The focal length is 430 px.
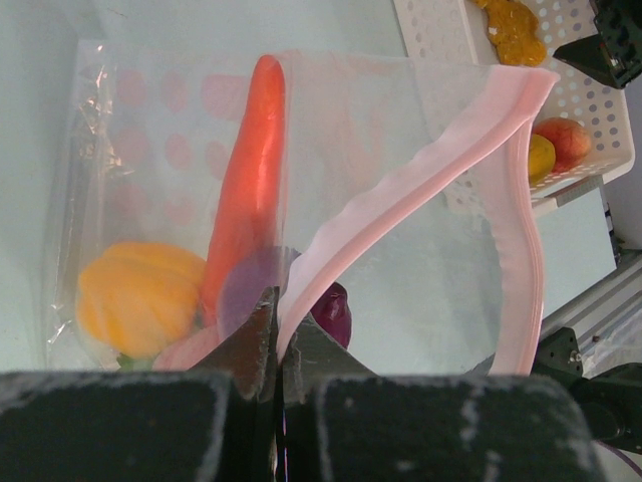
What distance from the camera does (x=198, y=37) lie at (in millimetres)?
340

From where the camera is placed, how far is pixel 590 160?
51.6cm

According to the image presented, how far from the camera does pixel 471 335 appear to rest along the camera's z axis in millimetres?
497

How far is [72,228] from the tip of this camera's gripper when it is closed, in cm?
22.5

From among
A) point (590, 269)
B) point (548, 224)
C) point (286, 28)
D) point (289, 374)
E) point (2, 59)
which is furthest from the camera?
point (590, 269)

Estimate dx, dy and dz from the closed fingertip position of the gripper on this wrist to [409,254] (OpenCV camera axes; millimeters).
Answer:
(103, -5, 302)

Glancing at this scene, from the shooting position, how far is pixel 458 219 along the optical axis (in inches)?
19.05

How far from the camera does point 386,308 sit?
43.7cm

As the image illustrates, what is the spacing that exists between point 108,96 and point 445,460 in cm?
34.6

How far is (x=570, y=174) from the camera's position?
20.10 inches

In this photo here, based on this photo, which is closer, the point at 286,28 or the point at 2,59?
the point at 2,59

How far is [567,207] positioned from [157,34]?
0.520m

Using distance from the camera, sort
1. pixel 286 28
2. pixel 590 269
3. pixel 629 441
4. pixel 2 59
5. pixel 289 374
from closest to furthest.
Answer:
pixel 289 374, pixel 2 59, pixel 286 28, pixel 629 441, pixel 590 269

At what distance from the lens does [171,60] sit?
1.084ft

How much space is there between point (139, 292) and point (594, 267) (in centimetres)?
58.4

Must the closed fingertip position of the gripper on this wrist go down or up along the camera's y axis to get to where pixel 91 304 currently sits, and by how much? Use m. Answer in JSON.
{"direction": "down", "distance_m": 0.027}

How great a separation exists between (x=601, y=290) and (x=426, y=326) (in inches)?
12.09

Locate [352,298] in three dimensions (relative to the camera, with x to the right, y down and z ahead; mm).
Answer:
(29, 55, 417)

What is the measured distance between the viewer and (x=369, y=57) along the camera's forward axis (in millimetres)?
412

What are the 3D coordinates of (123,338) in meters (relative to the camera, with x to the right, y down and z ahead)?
(-0.137, 0.068, 0.289)

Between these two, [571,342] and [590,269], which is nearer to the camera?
[571,342]

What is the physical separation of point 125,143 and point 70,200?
58 mm

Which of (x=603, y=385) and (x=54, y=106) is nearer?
(x=54, y=106)

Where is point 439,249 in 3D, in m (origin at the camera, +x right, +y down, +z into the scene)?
(0.125, 0.009, 0.471)

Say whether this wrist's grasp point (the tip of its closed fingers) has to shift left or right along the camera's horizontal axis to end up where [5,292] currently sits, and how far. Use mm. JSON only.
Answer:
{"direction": "left", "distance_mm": 203}

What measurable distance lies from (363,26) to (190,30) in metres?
0.171

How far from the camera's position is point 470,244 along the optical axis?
494 mm
